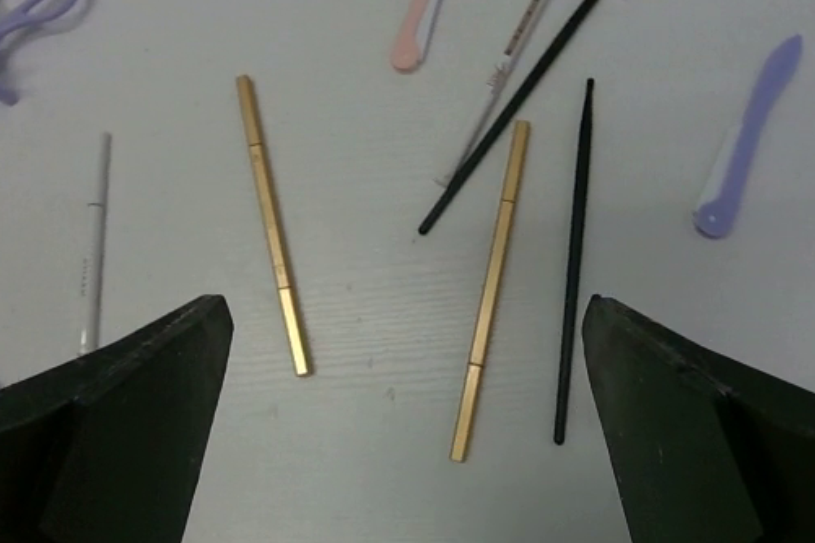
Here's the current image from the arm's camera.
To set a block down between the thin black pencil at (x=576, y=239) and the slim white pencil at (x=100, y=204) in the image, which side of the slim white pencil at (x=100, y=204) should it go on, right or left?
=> right
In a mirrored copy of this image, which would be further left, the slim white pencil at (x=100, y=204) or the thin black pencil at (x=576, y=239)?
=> the thin black pencil
